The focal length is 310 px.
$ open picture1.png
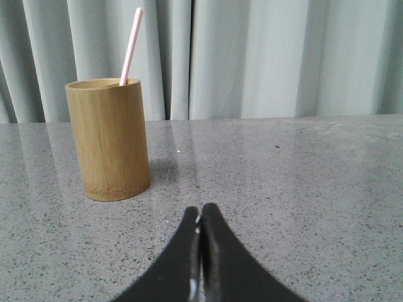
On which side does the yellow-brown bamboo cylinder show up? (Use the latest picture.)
Left
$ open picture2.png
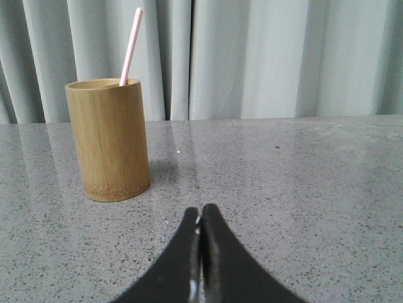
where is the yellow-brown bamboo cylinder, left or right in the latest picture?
Left
